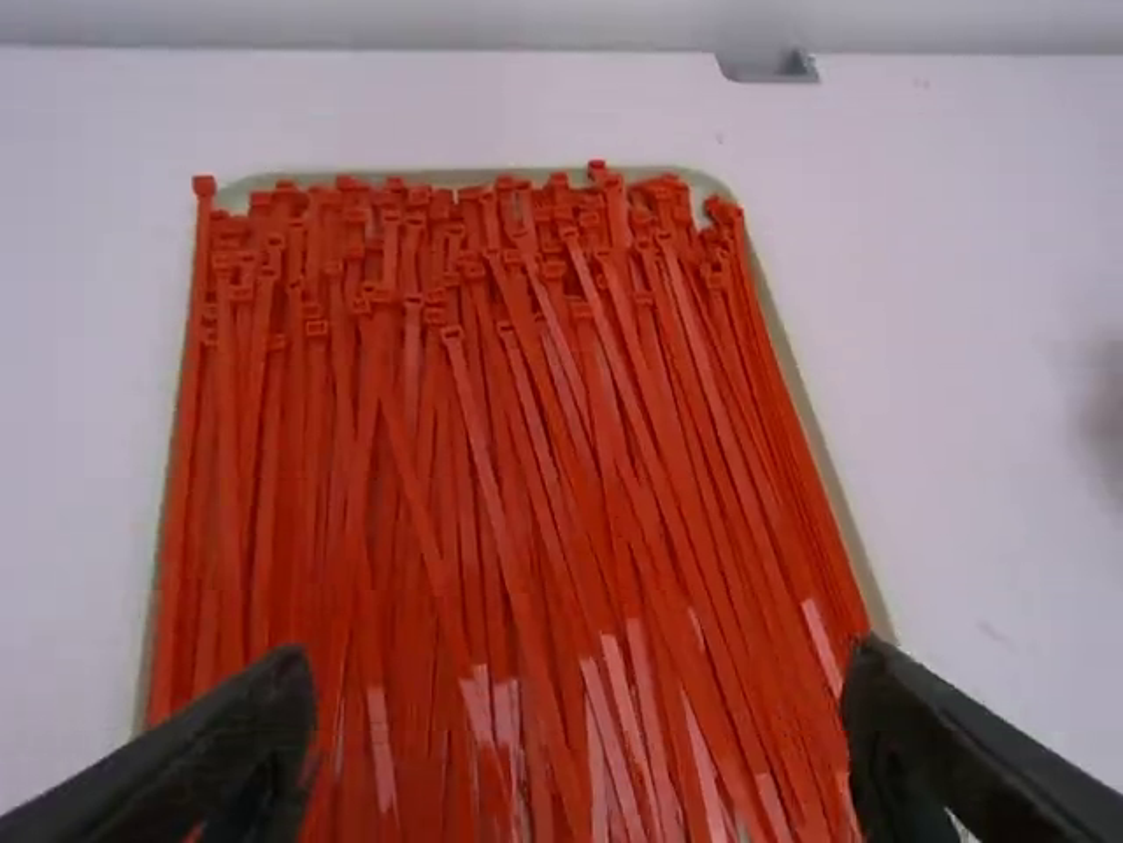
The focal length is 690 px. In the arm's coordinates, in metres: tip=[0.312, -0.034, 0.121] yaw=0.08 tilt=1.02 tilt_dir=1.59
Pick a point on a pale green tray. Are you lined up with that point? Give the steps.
Pale green tray: at (804, 413)
Where the gripper would land if it went straight down: (533, 780)
Offset right in the picture ≈ 0.115 m
Offset up in the picture ≈ 0.147 m
Picture right, in the arm's axes = (cos(yaw), sin(yaw)) = (cos(0.08), sin(0.08)) = (0.997, 0.080)
Picture up, in the arm's axes = (-sin(yaw), cos(yaw)) = (-0.080, 0.997)
Move = offset right · picture right + offset up · picture up = 0.115 · (0.997, 0.080) + 0.147 · (-0.080, 0.997) = (0.103, 0.156) m
New position = tip + move = (0.312, -0.034) + (0.103, 0.156) = (0.415, 0.122) m
Length of the move = √(0.103² + 0.156²) = 0.187 m
Lined up (within 0.02 m)? 0.187 ≥ 0.02, so no
